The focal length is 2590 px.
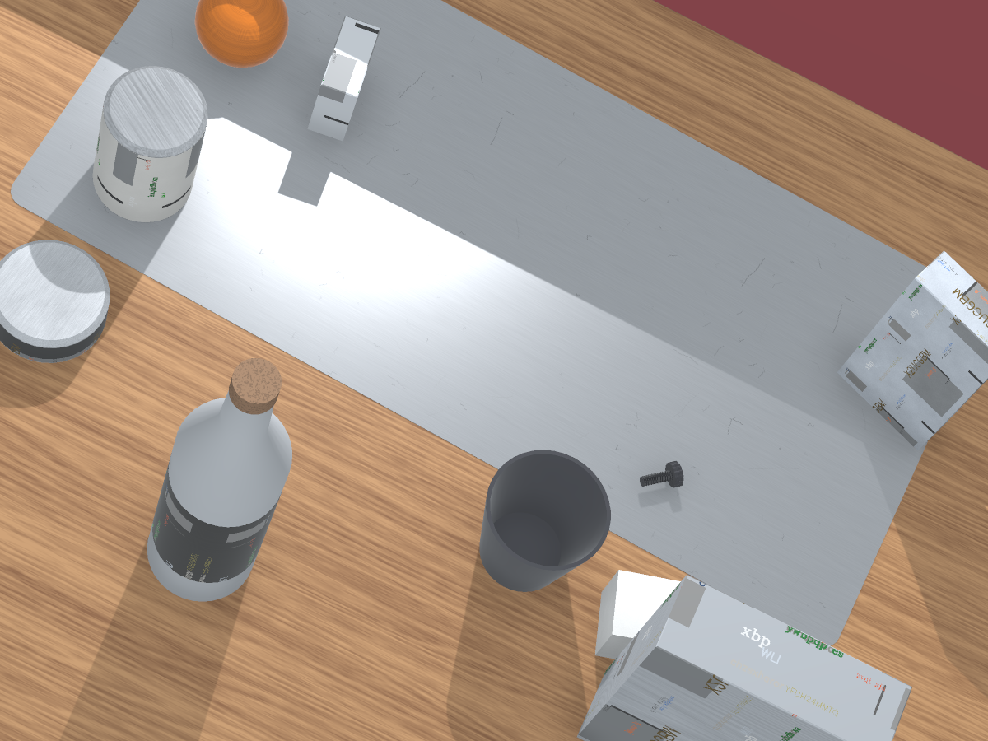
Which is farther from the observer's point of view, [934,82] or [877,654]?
[934,82]

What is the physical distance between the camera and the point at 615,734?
1794 millimetres

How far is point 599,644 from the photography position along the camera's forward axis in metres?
1.849

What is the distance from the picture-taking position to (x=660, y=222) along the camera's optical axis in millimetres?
2014

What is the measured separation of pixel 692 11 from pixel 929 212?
1.423 ft

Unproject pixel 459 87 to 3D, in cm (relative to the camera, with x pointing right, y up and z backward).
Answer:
(-2.7, 22.1, -202.4)

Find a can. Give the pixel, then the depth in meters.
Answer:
(149,143), 1.822 meters

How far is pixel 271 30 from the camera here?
6.382 feet

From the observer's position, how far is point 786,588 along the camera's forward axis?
1911 millimetres

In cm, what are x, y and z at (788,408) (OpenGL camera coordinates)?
(22.4, -2.9, -197.2)

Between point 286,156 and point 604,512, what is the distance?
384mm

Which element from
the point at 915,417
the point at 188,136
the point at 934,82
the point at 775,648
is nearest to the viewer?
the point at 775,648

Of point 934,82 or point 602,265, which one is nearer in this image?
point 602,265

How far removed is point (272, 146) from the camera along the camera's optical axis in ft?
6.457

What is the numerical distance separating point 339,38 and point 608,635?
1.607ft

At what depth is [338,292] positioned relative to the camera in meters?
1.930

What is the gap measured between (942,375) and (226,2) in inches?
23.54

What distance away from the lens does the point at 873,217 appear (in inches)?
81.05
